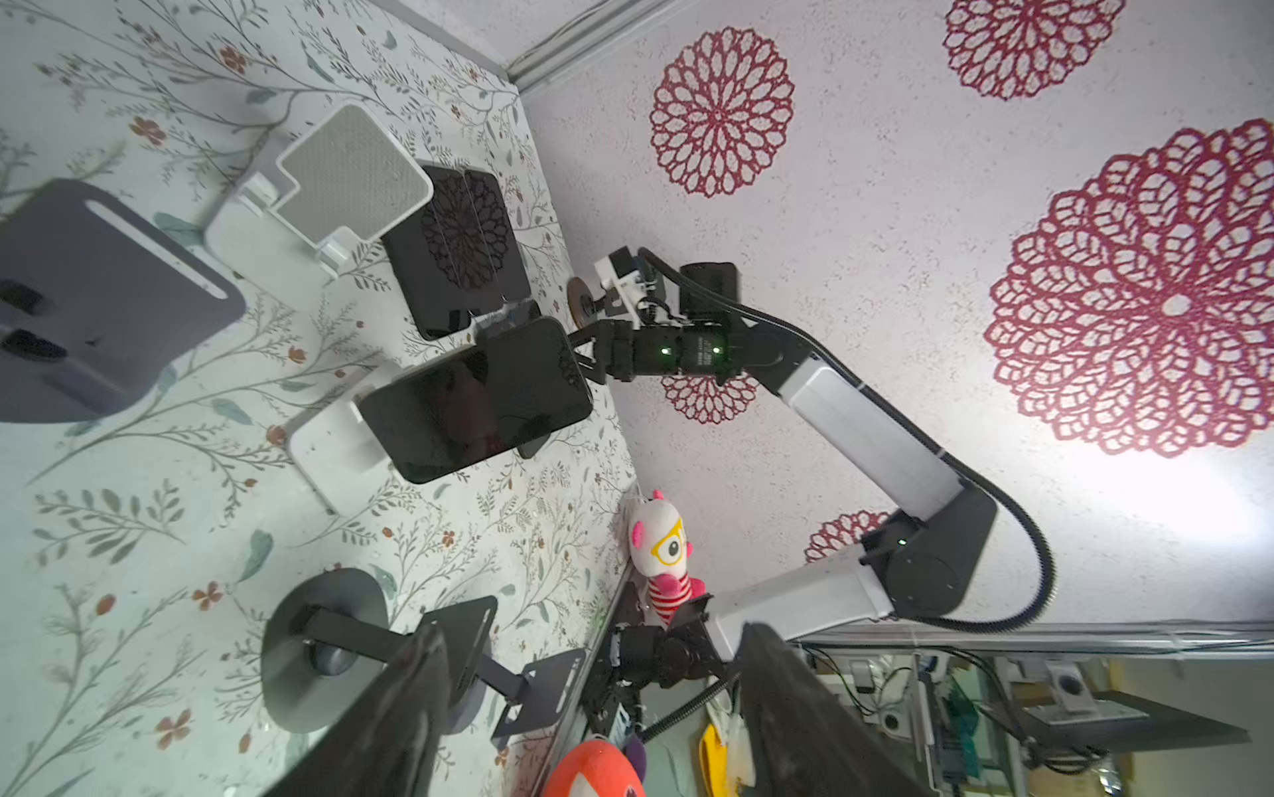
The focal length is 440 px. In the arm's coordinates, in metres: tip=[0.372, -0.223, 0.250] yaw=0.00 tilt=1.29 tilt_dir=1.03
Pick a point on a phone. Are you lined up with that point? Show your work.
Phone: pixel (475, 407)
Where the gripper would land if it went straight down: (114, 658)
Gap right in the image ≈ 0.098 m
Gap up in the image ≈ 0.137 m
Image right, in the arm's axes = (cos(yaw), sin(yaw)) = (cos(0.00), sin(0.00)) = (1.000, 0.000)
Image up, in the arm's axes = (-sin(yaw), cos(yaw)) = (0.000, 1.000)
Move = gap right * image right + gap up * image up = 0.098 * (1.000, 0.000) + 0.137 * (0.000, 1.000) = (0.098, 0.137) m
Target = tip + move = (0.372, -0.223) + (0.098, 0.137) = (0.470, -0.086) m
Length of the move = sqrt(0.098^2 + 0.137^2) = 0.168 m
Lined up (within 0.02 m)? 0.168 >= 0.02, so no
